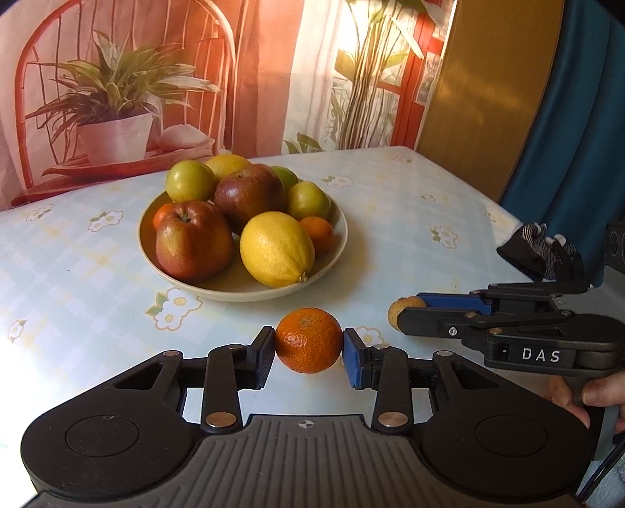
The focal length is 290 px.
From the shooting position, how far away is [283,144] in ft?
1.88

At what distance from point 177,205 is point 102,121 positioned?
34.3 cm

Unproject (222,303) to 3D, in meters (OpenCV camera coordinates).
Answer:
(-0.066, 0.031, 0.220)

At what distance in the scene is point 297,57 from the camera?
444mm

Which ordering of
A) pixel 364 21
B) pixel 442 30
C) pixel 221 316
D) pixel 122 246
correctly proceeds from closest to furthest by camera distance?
pixel 221 316 < pixel 122 246 < pixel 364 21 < pixel 442 30

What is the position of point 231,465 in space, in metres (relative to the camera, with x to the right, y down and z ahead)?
(-0.014, 0.037, 0.043)

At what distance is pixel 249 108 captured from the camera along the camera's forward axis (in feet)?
1.57

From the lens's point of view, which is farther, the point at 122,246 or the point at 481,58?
the point at 481,58

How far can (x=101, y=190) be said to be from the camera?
317 millimetres

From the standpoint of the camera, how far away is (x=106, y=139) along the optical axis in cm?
37.7

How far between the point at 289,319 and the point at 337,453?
99 millimetres

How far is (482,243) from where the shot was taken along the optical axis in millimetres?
339

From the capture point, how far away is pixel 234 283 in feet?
0.75

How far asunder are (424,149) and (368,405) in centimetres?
73.5

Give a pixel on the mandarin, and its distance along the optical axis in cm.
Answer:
(309, 339), 13.8 cm

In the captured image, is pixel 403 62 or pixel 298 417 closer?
pixel 298 417

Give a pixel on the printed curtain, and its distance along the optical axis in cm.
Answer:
(250, 78), 43.6 cm

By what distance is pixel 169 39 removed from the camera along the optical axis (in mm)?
318

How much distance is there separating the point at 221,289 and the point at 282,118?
432 millimetres
